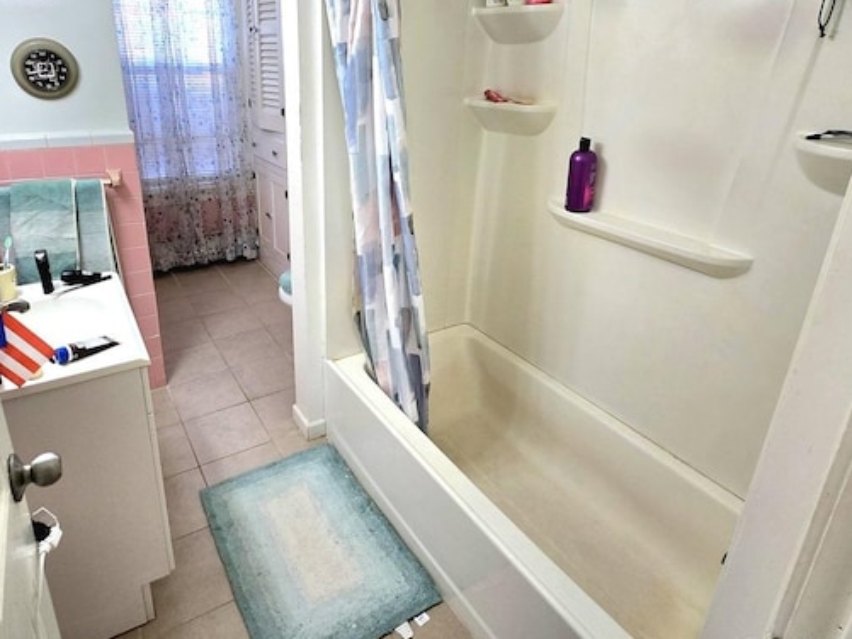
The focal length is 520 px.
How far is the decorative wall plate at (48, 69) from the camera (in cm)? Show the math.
Edge pixels: (10, 69), (79, 69)
Actual size ≈ 25.9 cm
Size in pixels = 79 − 10 = 69 px
Depth = focal length × actual size / size in pixels = 520 × 25.9 / 69 = 195.2 cm
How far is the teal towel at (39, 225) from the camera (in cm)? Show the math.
Edge pixels: (33, 179), (33, 282)
Actual size ≈ 38.5 cm
Size in pixels = 282 − 179 = 103 px
Depth = focal length × actual size / size in pixels = 520 × 38.5 / 103 = 194.4 cm
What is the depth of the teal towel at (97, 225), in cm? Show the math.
Edge pixels: (91, 178), (100, 272)
Actual size ≈ 36.9 cm
Size in pixels = √((100 − 91)² + (272 − 178)²) = 94 px
Depth = focal length × actual size / size in pixels = 520 × 36.9 / 94 = 204.1 cm
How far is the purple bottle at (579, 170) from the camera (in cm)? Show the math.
Edge pixels: (586, 137), (578, 213)
Actual size ≈ 24.3 cm
Size in pixels = √((586 − 578)² + (213 − 137)²) = 76 px
Depth = focal length × actual size / size in pixels = 520 × 24.3 / 76 = 166.3 cm
